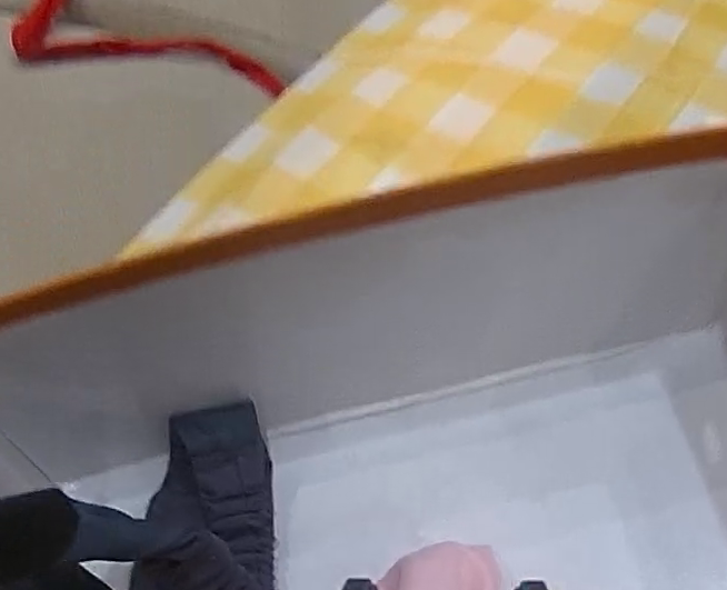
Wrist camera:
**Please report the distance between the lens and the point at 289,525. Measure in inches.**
12.0

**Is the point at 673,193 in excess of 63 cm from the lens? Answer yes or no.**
No.

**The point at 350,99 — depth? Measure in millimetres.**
451

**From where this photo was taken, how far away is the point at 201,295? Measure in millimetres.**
261

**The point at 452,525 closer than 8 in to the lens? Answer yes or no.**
No.

